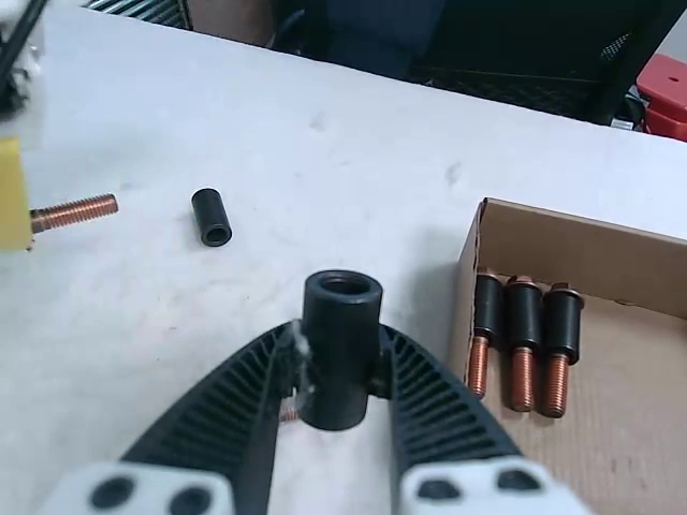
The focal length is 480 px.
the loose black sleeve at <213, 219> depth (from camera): 27.1 centimeters
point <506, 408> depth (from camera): 22.9 centimeters
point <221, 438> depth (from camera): 8.9 centimeters
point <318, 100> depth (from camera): 39.8 centimeters
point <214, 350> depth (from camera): 23.8 centimeters
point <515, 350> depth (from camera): 23.8 centimeters
